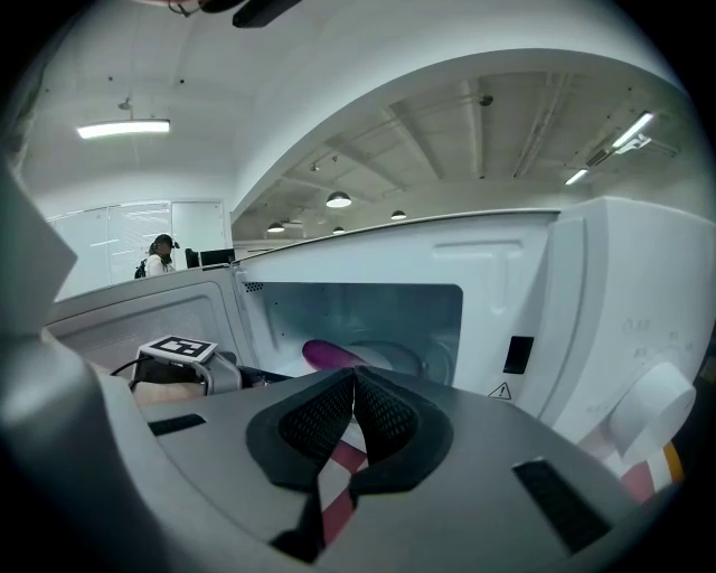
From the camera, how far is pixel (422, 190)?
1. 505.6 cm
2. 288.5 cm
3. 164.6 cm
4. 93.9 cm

1

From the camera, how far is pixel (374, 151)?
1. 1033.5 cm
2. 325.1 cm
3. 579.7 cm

2

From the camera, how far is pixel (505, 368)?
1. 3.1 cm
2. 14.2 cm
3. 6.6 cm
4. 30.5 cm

3

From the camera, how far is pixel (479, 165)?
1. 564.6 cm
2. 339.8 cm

2

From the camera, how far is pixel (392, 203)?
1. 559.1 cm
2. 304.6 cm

1

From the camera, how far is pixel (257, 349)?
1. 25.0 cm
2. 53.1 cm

1

